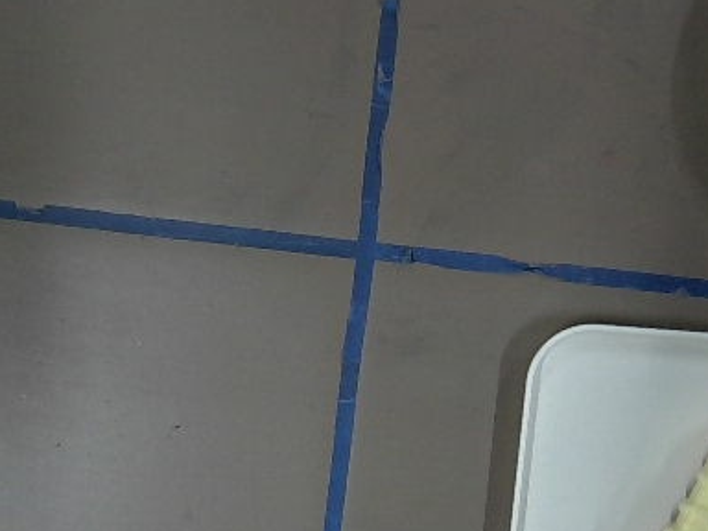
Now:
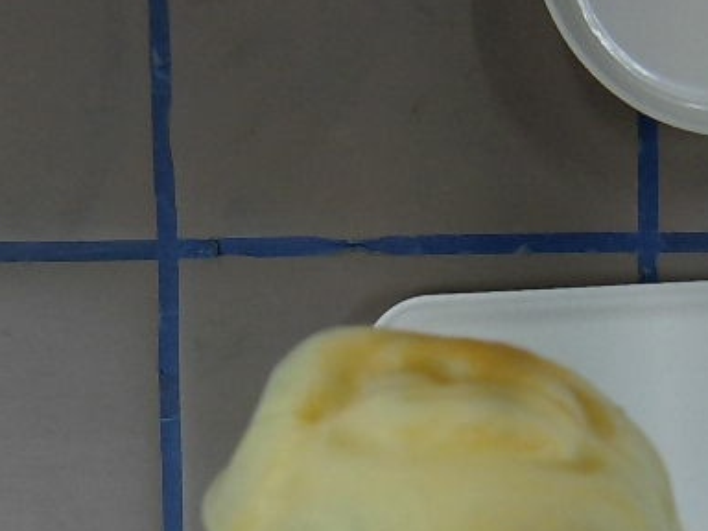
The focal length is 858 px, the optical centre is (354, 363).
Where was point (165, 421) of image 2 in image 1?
[342, 402]
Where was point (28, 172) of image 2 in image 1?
[248, 163]
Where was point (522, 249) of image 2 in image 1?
[680, 292]
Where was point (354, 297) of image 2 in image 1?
[525, 316]
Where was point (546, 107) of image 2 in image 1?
out of view
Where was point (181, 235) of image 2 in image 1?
[380, 239]
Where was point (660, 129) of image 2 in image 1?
out of view
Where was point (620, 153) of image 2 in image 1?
out of view
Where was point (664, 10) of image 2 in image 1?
out of view
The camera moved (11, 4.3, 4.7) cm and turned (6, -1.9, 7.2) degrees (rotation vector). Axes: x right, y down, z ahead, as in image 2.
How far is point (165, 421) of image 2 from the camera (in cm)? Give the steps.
Match in image 1: (342, 402)
Lens distortion: small
Corrected for the turn = (342, 402) rotated by (-6, 1.9, -7.2) degrees = (381, 492)
Shift in x = 381 - 165 = 216 px
Pixels from centre = 381 - 354 = 27 px
Depth = (focal length × move right - pixels from centre × move ahead) / shift = (858 × 11 - 27 × 4.7) / 216 = (9438 - 126.9) / 216 = 9311.1 / 216 = 43.1 cm
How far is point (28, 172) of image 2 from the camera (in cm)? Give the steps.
Match in image 1: (248, 163)
Lens distortion: small
Corrected for the turn = (248, 163) rotated by (-6, 1.9, -7.2) degrees = (260, 269)
Shift in x = 260 - 28 = 232 px
Pixels from centre = 260 - 354 = -94 px
Depth = (focal length × move right - pixels from centre × move ahead) / shift = (858 × 11 - (-94) × 4.7) / 232 = (9438 - (-441.8)) / 232 = 9879.8 / 232 = 42.6 cm
